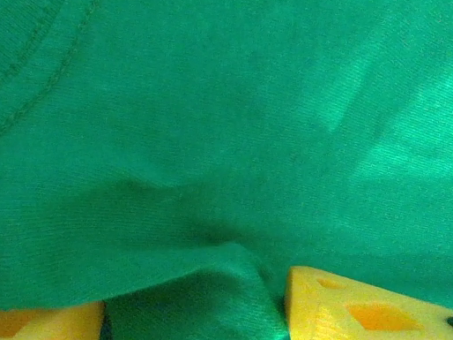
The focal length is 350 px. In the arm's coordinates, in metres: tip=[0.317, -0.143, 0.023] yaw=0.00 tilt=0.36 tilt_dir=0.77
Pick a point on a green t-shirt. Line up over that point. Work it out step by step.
Green t-shirt: at (148, 127)
Where the gripper would land: (191, 285)
Gap right in the image ~ -0.010 m
Gap up in the image ~ 0.043 m
Image right, in the arm's axes = (cos(yaw), sin(yaw)) = (cos(0.00), sin(0.00)) = (1.000, 0.000)
Image up, in the arm's axes = (-sin(yaw), cos(yaw)) = (0.000, 1.000)
Move = gap right * image right + gap up * image up = -0.010 * (1.000, 0.000) + 0.043 * (0.000, 1.000) = (-0.010, 0.043) m
Target = tip + move = (0.317, -0.143) + (-0.010, 0.043) = (0.307, -0.100) m
Distance to move = sqrt((-0.010)**2 + 0.043**2) = 0.044 m
Already lined up (within 0.02 m)? 0.044 >= 0.02, so no
